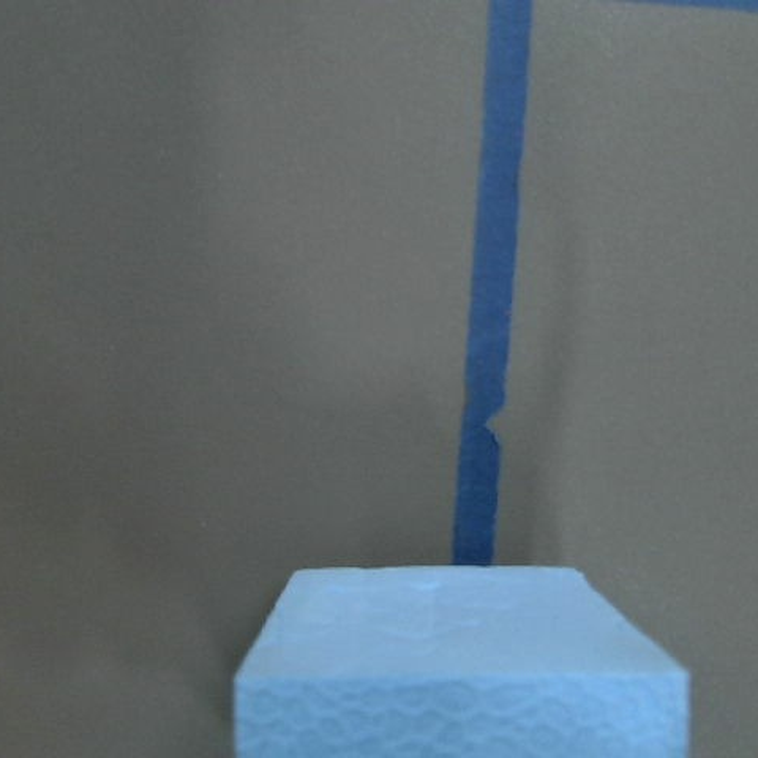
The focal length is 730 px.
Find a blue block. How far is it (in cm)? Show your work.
Location: (460, 662)
Endpoints: (243, 662), (675, 662)
Span in pixels = 675 - 243 = 432 px
True span ≈ 6.2 cm
Distance from the camera = focal length * true span / span in pixels = 730 * 6.2 / 432 = 10.5 cm
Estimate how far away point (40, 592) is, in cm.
17.2
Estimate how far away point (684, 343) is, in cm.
17.4
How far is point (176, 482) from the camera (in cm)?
17.2
